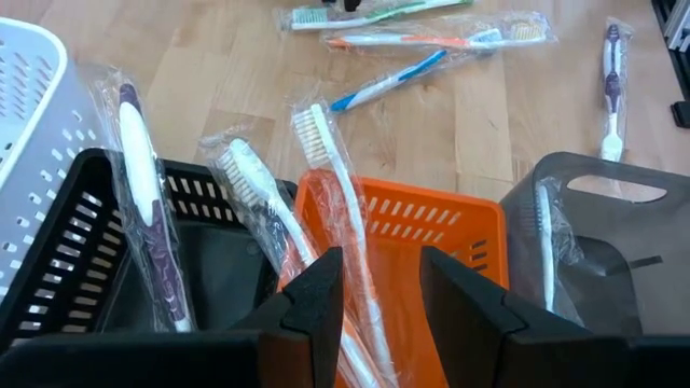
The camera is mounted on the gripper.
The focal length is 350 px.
Quick sanity check: is the wrapped toothbrush at (322, 162) closer than 200 mm to the end effector tips?
yes
Tell me the distance from the camera to the orange tray at (464, 216). Reply in plain English.
Its depth is about 198 mm.
